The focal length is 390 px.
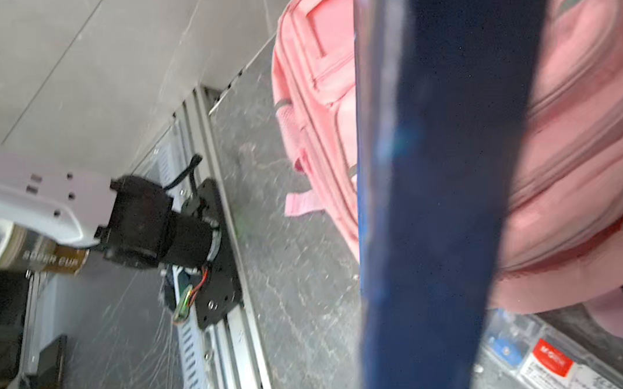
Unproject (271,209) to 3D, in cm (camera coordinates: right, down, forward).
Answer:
(-4.4, 1.7, 50.4)

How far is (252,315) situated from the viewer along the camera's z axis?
469mm

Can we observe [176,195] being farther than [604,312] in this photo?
Yes

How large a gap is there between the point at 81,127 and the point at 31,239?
0.20 metres

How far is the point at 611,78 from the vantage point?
0.673ft

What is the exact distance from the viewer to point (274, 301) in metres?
0.45

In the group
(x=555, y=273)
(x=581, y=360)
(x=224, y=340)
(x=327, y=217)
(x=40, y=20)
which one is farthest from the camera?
(x=40, y=20)

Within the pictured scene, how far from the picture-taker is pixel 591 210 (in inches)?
7.43

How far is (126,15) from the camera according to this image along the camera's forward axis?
0.65 metres

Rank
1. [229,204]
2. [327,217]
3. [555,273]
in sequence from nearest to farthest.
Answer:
[555,273], [327,217], [229,204]

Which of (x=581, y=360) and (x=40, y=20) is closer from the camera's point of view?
(x=581, y=360)

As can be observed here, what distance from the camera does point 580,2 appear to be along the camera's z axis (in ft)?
0.73

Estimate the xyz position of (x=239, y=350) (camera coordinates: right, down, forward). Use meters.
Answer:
(-0.075, 0.163, 0.464)

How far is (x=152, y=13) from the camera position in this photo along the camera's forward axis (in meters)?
0.66

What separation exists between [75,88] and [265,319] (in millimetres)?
502

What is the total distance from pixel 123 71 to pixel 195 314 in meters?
0.40

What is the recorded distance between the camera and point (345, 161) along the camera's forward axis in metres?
0.35

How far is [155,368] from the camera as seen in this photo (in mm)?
561

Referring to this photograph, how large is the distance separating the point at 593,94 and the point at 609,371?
16.4cm

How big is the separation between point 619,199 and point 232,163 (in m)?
0.49

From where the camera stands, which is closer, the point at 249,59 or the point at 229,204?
the point at 229,204

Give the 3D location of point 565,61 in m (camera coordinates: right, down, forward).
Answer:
(0.160, -0.079, 0.220)

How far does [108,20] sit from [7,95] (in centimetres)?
19.1
